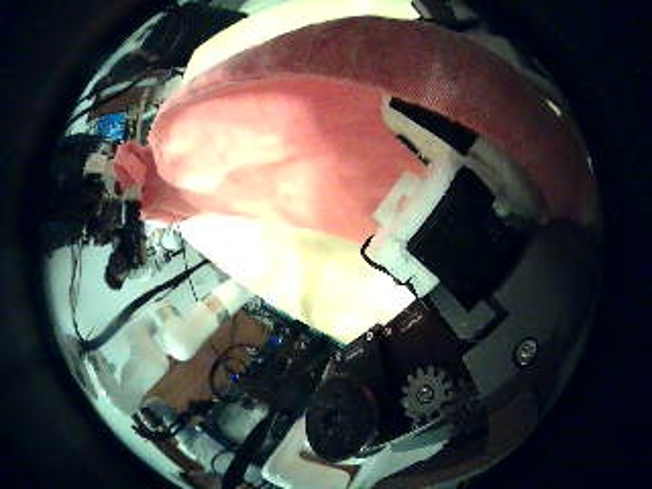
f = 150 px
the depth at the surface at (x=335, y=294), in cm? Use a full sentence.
The distance between the lens and the surface at (x=335, y=294) is 28.0 centimeters.
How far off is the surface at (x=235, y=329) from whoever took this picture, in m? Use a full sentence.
The estimated depth of the surface at (x=235, y=329) from the camera is 1.374 meters.
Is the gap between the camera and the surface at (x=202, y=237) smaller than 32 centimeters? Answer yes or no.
No.
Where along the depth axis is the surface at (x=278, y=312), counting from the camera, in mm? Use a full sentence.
The camera is separated from the surface at (x=278, y=312) by 477 millimeters.
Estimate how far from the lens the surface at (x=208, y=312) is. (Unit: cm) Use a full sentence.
The surface at (x=208, y=312) has a depth from the camera of 32.4 centimeters.
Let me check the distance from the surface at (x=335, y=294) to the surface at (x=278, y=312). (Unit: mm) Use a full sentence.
The 3D distance between the surface at (x=335, y=294) and the surface at (x=278, y=312) comes to 297 millimeters.
